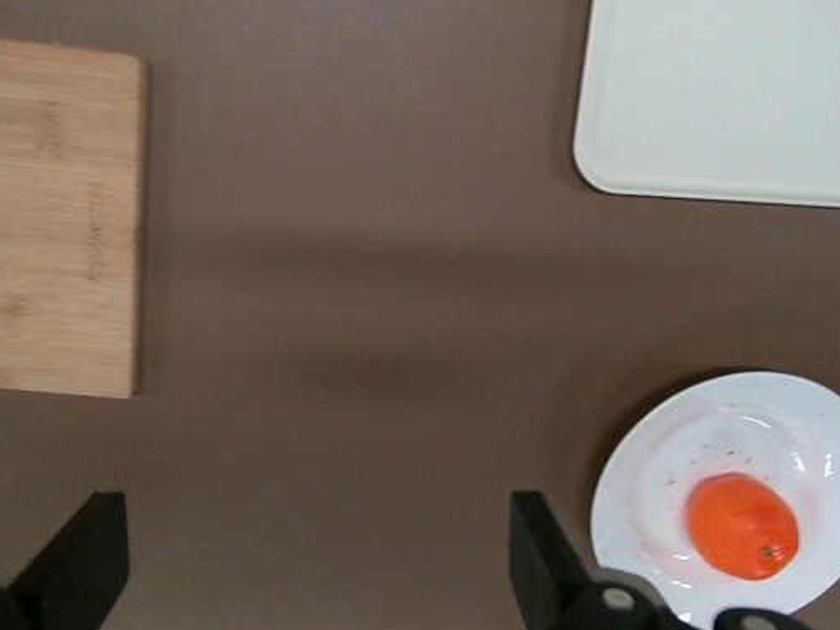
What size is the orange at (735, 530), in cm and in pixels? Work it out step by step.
Actual size ≈ 7.1 cm
Endpoints: (705, 561), (773, 493)
Apparent size = √((773 - 705)² + (561 - 493)²) = 96 px
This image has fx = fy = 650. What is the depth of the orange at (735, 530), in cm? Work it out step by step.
Depth = focal length · actual size / apparent size = 650 · 7.1 / 96 = 48.1 cm
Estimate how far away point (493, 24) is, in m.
0.430
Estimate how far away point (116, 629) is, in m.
0.523
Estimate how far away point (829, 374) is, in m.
0.500
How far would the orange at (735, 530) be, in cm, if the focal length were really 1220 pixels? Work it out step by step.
Depth = focal length · actual size / apparent size = 1220 · 7.1 / 96 = 90.2 cm
